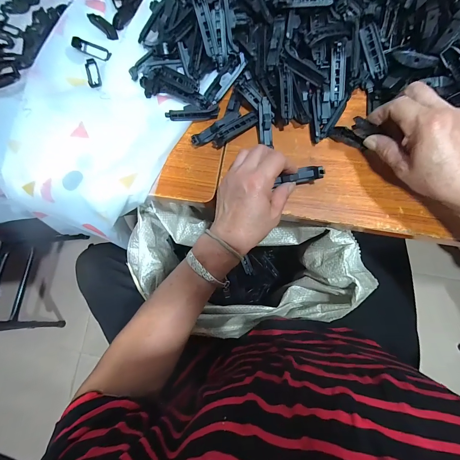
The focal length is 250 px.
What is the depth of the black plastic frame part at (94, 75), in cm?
39.2
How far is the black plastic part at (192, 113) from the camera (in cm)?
36.1
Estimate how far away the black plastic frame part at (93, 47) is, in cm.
38.9
